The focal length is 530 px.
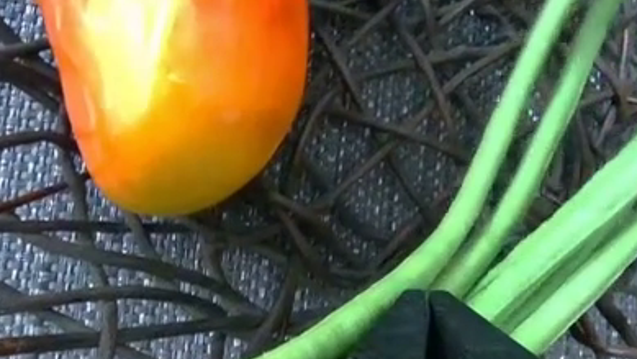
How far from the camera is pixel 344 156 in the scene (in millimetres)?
181

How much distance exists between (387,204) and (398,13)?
6.8 cm

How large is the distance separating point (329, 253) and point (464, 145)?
6.2cm

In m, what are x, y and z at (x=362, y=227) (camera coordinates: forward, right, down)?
(0.178, 0.015, 0.016)

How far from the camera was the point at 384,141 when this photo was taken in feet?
0.602

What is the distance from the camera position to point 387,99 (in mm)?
186

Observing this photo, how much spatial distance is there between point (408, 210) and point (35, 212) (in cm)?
11.4

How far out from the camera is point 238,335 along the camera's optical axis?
0.549 ft

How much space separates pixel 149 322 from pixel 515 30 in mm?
163

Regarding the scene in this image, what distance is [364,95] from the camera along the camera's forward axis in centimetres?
18.5

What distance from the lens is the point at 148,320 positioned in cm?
16.5

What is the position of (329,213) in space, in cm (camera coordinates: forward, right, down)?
(17.8, 0.4, 1.2)

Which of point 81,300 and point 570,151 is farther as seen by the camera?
point 570,151

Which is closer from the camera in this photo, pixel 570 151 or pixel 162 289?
pixel 162 289

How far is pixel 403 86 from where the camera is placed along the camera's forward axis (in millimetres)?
188

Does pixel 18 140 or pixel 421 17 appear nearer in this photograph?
pixel 18 140

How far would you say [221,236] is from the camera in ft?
0.561

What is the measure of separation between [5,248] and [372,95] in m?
0.121

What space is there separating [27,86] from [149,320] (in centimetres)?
7.7

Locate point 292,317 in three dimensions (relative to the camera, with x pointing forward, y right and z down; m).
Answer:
(0.169, -0.008, 0.044)

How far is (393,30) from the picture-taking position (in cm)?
19.0
